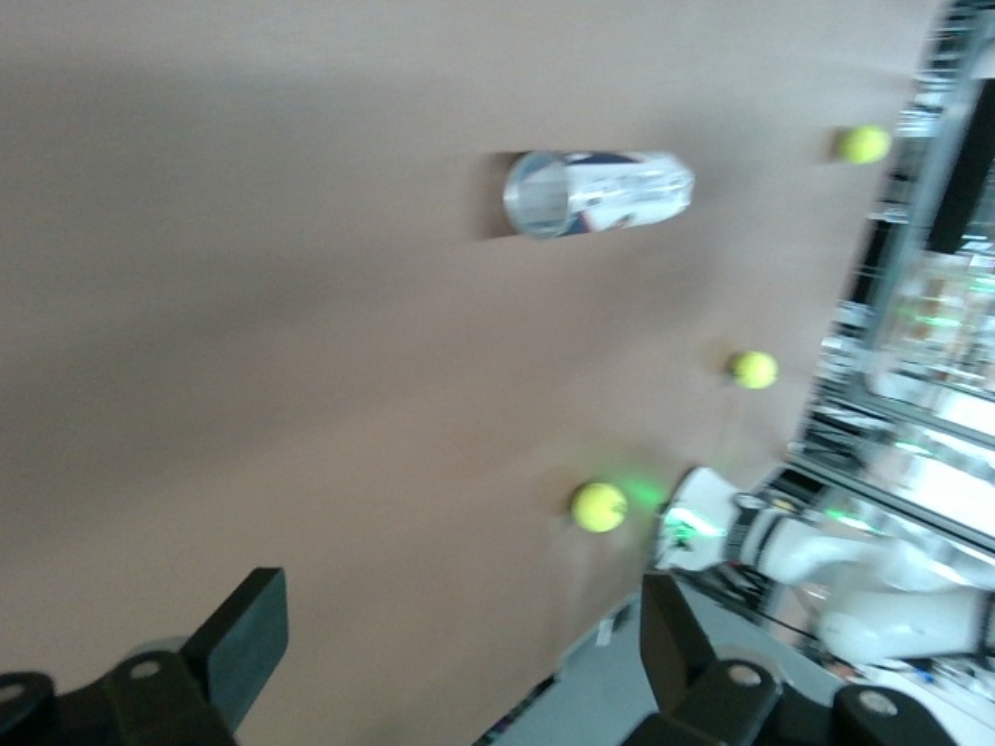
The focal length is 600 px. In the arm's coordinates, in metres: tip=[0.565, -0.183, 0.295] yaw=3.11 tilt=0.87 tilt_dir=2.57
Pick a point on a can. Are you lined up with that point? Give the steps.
Can: at (557, 193)
Going straight down, the gripper lands at: (116, 321)
Gap right in the image ≈ 0.349 m
Gap up in the image ≈ 0.024 m
Image right, in the arm's axes = (cos(yaw), sin(yaw)) = (cos(3.11), sin(3.11)) = (-1.000, 0.032)
Image up, in the arm's axes = (-sin(yaw), cos(yaw)) = (-0.032, -1.000)
Move = gap right × image right + gap up × image up = 0.349 × (-1.000, 0.032) + 0.024 × (-0.032, -1.000) = (-0.350, -0.013) m
Goal = tip + move = (0.565, -0.183) + (-0.350, -0.013) = (0.215, -0.196) m
Length of the move = √((-0.350)² + (-0.013)²) = 0.350 m
Lined up (within 0.02 m)? 0.350 ≥ 0.02, so no
